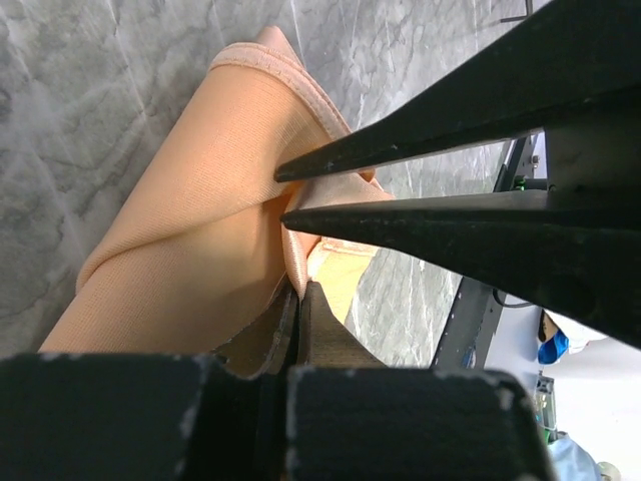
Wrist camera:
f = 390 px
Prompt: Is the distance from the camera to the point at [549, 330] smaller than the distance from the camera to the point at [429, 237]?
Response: Nope.

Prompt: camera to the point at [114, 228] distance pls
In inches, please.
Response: 3.8 inches.

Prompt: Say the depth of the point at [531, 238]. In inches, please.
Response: 2.6 inches.

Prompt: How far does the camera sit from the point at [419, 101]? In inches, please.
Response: 3.0 inches.

